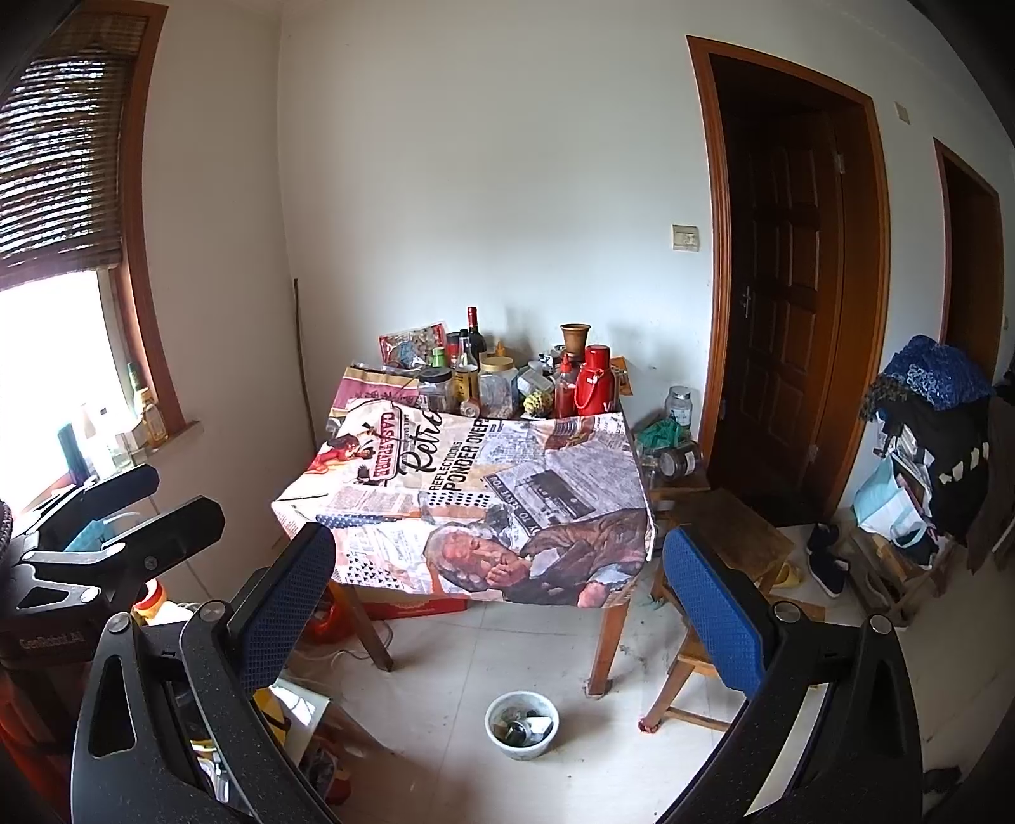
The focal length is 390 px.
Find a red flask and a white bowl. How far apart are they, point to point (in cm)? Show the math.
Red flask: pixel (594, 387), depth ≈ 95.4 cm
White bowl: pixel (519, 699), depth ≈ 84.3 cm
Offset across the image ≈ 84.3 cm
Depth offset = 95.4 - 84.3 = 11.1 cm
Total distance = sqrt(offset across the image^2 + depth offset^2) = sqrt(84.3^2 + 11.1^2) = 85.0 cm
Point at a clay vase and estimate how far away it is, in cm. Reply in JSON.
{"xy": [576, 333], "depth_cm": 102.9}
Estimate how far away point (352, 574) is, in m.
0.794
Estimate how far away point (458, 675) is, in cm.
106.4
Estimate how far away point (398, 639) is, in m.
1.203
